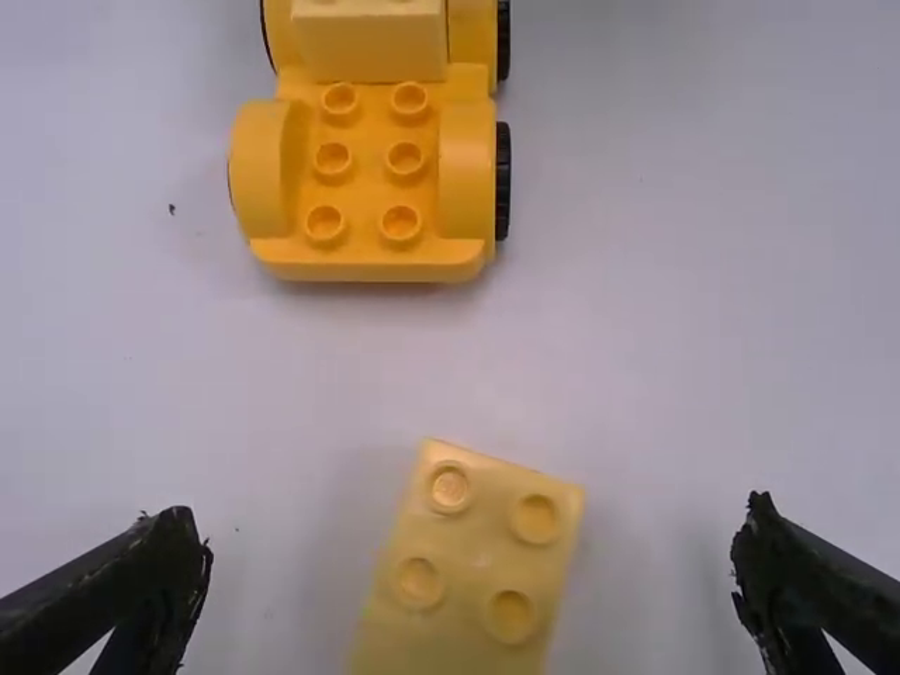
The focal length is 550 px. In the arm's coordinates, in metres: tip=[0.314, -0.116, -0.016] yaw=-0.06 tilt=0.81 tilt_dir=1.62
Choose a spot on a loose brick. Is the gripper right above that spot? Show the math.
Loose brick: at (478, 570)
Where the gripper would land: (466, 541)
Offset right in the picture ~ 0.001 m
Offset up in the picture ~ -0.005 m
Picture right, in the arm's axes = (cos(yaw), sin(yaw)) = (cos(-0.06), sin(-0.06)) = (0.998, -0.060)
Picture up, in the arm's axes = (-sin(yaw), cos(yaw)) = (0.060, 0.998)
Move = offset right * picture right + offset up * picture up = 0.001 * (0.998, -0.060) + (-0.005) * (0.060, 0.998) = (0.001, -0.005) m
Goal = tip + move = (0.314, -0.116) + (0.001, -0.005) = (0.315, -0.121) m
Distance to move = sqrt(0.001**2 + (-0.005)**2) = 0.005 m
Lined up (within 0.02 m)? 0.005 < 0.02, so yes
